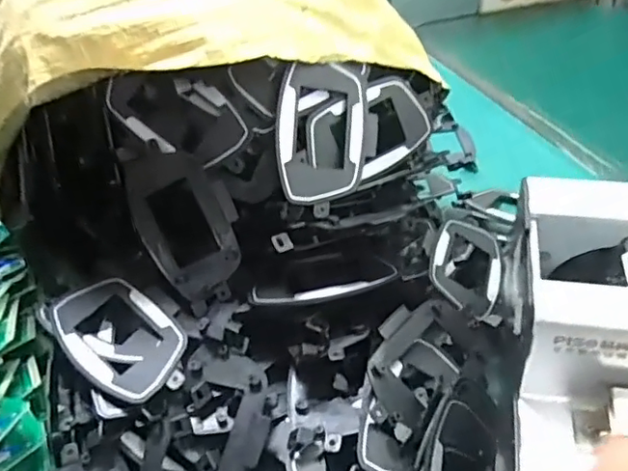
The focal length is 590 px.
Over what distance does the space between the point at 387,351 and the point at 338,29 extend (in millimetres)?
220

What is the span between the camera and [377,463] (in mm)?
336

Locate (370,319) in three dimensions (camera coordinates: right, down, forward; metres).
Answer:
(0.039, 0.058, 0.405)

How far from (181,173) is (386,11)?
19.1 centimetres

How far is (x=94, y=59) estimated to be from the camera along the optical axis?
14.98 inches

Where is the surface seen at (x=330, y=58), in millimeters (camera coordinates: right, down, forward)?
(11, -120, 399)

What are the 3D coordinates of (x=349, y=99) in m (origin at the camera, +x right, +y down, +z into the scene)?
(0.025, -0.093, 0.405)

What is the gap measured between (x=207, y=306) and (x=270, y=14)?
198 mm

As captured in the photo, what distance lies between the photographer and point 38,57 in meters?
0.386

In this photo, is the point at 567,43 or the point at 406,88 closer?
the point at 406,88

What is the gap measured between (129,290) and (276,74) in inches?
7.04

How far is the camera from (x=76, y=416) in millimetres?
383

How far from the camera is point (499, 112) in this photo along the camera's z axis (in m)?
0.731

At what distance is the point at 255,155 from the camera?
415mm

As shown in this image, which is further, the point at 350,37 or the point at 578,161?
the point at 578,161

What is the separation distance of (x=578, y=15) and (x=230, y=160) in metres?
0.888

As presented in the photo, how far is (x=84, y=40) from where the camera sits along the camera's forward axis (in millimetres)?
380

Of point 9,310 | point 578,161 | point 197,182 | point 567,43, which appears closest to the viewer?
point 197,182

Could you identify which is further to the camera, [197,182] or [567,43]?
[567,43]

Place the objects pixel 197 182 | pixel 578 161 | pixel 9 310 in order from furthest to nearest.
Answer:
pixel 578 161 > pixel 9 310 > pixel 197 182

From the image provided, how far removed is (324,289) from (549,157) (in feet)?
1.223

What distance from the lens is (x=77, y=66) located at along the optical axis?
383 mm

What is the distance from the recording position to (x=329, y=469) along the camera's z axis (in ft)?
1.122
